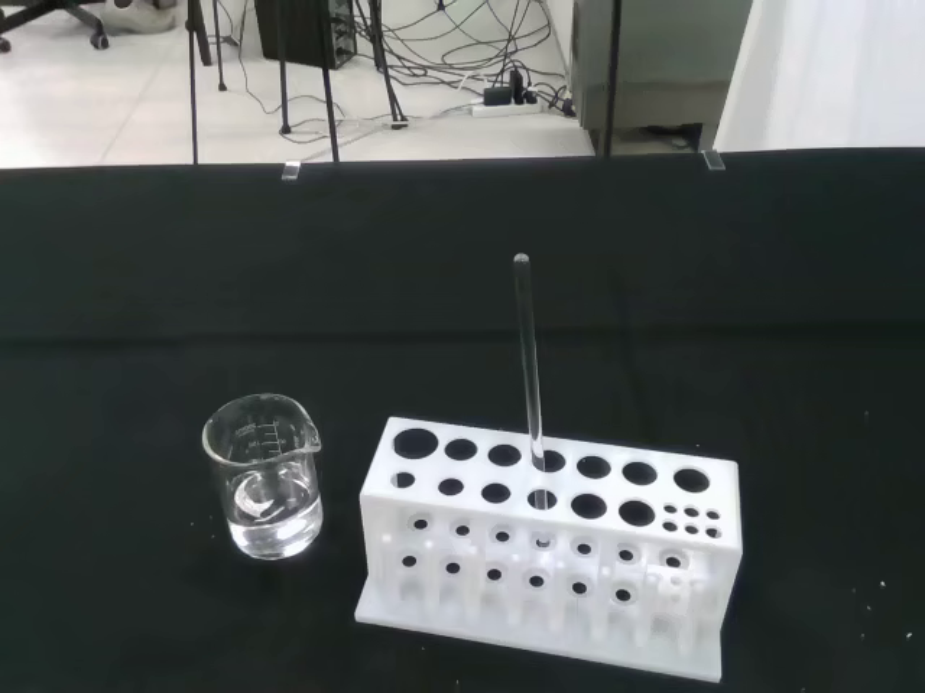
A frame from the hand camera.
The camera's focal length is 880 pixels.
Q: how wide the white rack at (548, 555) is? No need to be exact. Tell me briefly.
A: Around 13 centimeters, I'd say.
